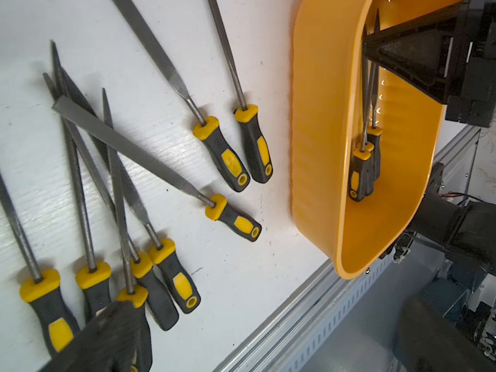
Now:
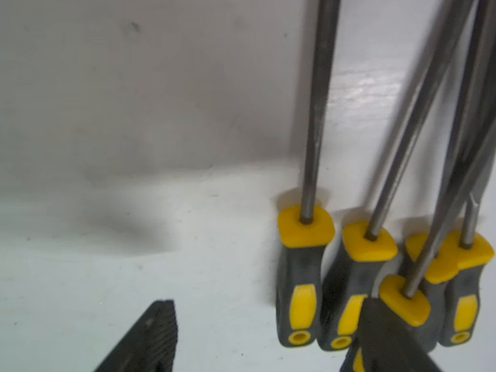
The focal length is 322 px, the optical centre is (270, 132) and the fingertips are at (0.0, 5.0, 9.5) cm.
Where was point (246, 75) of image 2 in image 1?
out of view
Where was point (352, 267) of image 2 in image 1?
[87, 294]
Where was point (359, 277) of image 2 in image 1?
[95, 297]
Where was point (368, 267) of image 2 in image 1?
[97, 288]
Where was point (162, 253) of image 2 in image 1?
out of view
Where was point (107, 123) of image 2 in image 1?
out of view
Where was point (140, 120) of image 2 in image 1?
out of view
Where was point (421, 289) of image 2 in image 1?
[139, 285]
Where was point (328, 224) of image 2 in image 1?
[55, 275]
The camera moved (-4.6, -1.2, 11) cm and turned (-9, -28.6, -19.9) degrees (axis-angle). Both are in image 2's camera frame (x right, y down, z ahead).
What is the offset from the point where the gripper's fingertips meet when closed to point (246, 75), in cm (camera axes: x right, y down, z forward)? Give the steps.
Match in image 1: out of view, so can't triangulate
Depth by eye ≈ 7.6 cm
Right of the camera ≈ -0.6 cm
Down from the camera ≈ -1.2 cm
From the fingertips = (right, down, depth) − fingertips = (-0.6, -1.2, 7.6) − (0.0, 5.0, 9.5) = (-0.6, -6.2, -1.9) cm
If I closed now, would that point be between the fingertips? no
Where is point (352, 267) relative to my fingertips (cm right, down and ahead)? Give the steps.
Match in image 1: (87, 294)
Lens distortion: small
Without the rotation = (87, 294) rotated by (9, 28.6, 19.9) degrees = (239, 184)
Parallax in x = 239 − 352 = -113 px
Pixels from centre = 239 − 270 = -31 px
Depth = (focal length × move right − pixels from centre × move ahead) ÷ parallax = (322 × (-4.6) − (-31) × 11) ÷ (-113) = (-1481.2 − (-341)) ÷ (-113) = -1140.2 ÷ (-113) = 10.1 cm
Right of the camera ≈ 2.6 cm
Down from the camera ≈ 4.0 cm
From the fingertips = (right, down, depth) − fingertips = (2.6, 4.0, 10.1) − (0.0, 5.0, 9.5) = (2.6, -1.0, 0.6) cm
If I closed now, would that point be between the fingertips? maybe
